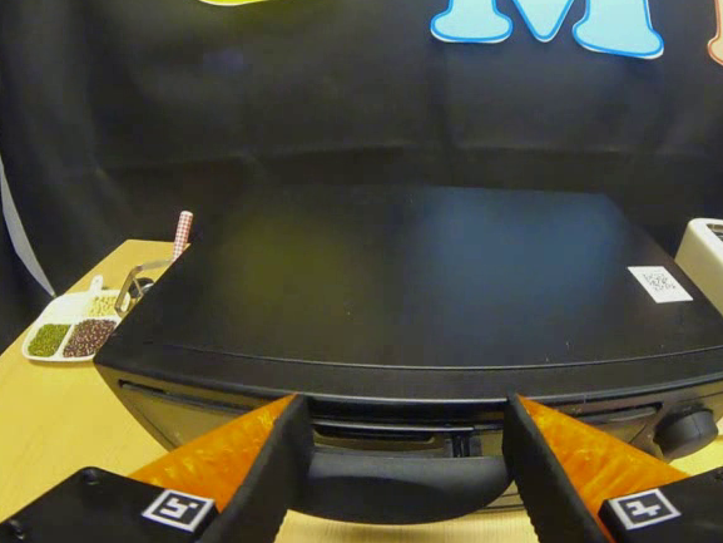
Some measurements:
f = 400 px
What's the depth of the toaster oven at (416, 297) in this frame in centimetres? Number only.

18.7

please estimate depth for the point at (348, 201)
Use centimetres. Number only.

28.5

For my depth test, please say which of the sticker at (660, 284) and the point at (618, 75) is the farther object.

point at (618, 75)

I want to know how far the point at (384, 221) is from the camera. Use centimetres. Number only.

25.5

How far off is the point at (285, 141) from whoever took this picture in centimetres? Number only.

51.0

